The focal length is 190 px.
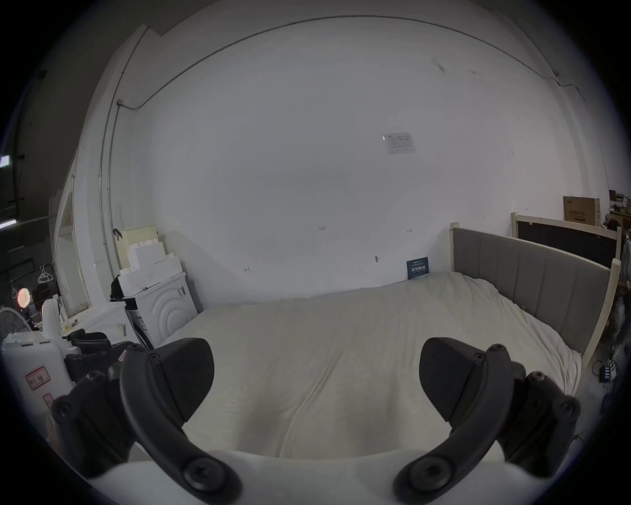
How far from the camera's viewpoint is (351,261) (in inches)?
51.05

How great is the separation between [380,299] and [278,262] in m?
0.76

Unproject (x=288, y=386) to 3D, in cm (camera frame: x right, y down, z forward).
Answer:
(-9.4, 45.9, 52.9)

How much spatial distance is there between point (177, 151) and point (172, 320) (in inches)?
59.61

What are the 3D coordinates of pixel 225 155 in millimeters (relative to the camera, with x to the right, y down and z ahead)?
(-721, -784, 1256)

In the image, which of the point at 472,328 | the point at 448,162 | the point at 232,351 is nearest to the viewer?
the point at 472,328

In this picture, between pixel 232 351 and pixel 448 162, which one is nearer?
pixel 232 351

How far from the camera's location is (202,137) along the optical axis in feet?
4.08

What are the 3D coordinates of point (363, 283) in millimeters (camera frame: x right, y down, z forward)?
(350, 224, 1314)

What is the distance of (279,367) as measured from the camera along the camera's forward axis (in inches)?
24.97

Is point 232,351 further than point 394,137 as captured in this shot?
No

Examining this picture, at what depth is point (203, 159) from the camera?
127.9 cm

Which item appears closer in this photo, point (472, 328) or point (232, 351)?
point (472, 328)

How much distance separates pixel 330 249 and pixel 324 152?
0.68 metres

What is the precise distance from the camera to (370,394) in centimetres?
44.2

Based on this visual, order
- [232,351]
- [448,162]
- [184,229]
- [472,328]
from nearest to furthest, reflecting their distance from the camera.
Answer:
[472,328] < [232,351] < [448,162] < [184,229]

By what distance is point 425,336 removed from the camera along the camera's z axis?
2.002ft

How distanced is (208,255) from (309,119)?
1.35 meters

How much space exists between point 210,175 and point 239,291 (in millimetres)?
995

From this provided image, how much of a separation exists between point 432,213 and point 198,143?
2.01m

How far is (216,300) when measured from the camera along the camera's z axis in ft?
4.91

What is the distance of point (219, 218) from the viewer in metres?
1.36

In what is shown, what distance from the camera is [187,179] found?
1.32m
